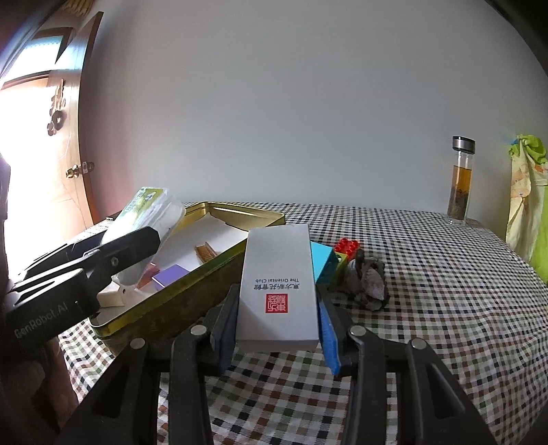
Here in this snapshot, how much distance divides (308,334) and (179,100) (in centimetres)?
70.8

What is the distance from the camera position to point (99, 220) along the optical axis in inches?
30.55

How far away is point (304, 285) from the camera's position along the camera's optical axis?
10.7cm

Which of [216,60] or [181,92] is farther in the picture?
[181,92]

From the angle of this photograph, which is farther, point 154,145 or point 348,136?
point 154,145

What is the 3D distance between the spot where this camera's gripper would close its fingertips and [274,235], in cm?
3.7

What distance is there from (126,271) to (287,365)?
13.6 centimetres

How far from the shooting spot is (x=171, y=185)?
638mm

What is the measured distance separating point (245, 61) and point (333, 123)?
0.300 m

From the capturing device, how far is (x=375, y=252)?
293 millimetres

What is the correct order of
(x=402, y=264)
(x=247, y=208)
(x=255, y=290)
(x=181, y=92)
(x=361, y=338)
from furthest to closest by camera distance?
(x=181, y=92)
(x=247, y=208)
(x=402, y=264)
(x=255, y=290)
(x=361, y=338)

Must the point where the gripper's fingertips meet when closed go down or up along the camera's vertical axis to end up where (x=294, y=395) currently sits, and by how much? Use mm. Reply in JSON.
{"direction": "down", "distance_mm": 77}

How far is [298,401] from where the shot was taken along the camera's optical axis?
0.113 meters

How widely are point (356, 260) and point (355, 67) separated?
0.472 m

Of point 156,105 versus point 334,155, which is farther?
point 156,105

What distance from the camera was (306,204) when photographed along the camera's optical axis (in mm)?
531

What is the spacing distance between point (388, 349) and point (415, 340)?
0.041ft

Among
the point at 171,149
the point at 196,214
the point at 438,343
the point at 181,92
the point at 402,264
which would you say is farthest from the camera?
the point at 171,149

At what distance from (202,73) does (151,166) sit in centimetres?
37.1

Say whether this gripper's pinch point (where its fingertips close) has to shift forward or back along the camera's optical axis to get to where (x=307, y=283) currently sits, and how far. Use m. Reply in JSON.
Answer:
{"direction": "back", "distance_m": 0.022}

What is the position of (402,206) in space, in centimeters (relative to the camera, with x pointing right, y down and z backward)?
(32.5, -7.5, -47.1)

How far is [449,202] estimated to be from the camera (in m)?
0.386

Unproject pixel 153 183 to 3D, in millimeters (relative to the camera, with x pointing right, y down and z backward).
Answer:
(-447, -191, -657)

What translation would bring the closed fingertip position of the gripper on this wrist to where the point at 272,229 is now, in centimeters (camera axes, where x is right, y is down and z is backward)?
(-0.4, -4.0, -0.8)

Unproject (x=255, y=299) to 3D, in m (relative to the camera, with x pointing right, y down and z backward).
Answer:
(-0.011, 0.033, -0.105)

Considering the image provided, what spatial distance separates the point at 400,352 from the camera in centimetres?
6.3

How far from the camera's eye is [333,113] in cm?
43.2
